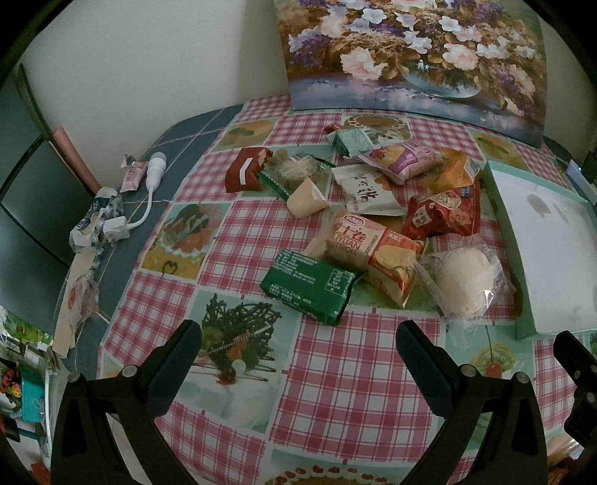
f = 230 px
Input: If the green packet located at (x=312, y=287) and the red wrapper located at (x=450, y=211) swapped places, would the green packet located at (x=312, y=287) end up farther right in the picture?
Output: yes
Input: Placing a thin print of this photo face up on a lightbox and looking down, which side would the red wrapper appear on: right or left?
Output: right
Input: If you cropped rows off the top of the photo one at a time, which of the green packet located at (x=312, y=287) or the red wrapper would disappear first?
Output: the red wrapper
